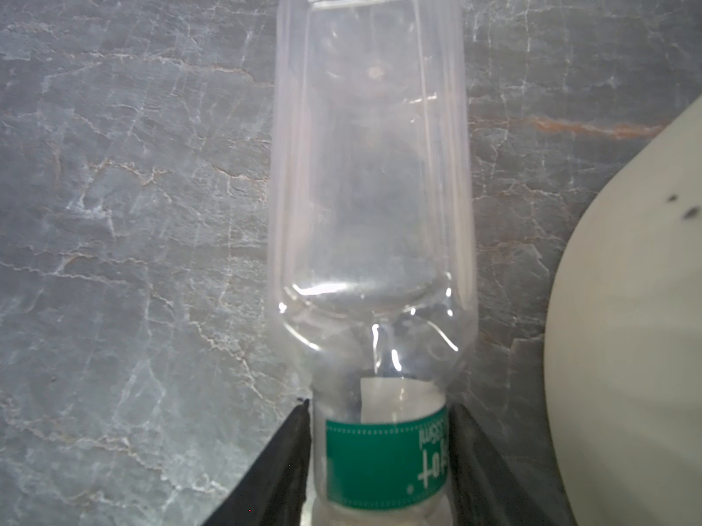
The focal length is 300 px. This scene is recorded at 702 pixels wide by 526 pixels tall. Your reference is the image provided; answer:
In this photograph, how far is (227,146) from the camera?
0.517 ft

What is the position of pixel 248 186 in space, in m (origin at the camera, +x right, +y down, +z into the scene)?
(-0.050, -0.036, 0.150)

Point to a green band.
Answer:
(386, 459)

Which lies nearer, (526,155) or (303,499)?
(303,499)

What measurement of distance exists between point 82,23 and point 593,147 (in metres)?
0.303

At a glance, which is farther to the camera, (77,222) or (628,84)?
(77,222)

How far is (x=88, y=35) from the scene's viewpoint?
196 mm

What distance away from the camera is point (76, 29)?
0.199m

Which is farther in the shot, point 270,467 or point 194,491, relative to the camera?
point 194,491

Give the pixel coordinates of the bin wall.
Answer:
(682, 319)

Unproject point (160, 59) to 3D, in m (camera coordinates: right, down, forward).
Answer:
(-0.110, -0.112, 0.180)

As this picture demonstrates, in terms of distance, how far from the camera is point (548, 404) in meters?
0.103

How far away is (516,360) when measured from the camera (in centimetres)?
11.0

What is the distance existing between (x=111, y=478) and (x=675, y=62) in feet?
0.988

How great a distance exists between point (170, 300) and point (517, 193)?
0.164 m

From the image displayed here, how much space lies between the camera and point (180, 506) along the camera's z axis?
0.408 feet

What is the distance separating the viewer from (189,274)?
5.75 inches

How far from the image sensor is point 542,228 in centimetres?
11.8

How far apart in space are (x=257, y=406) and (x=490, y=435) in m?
0.091
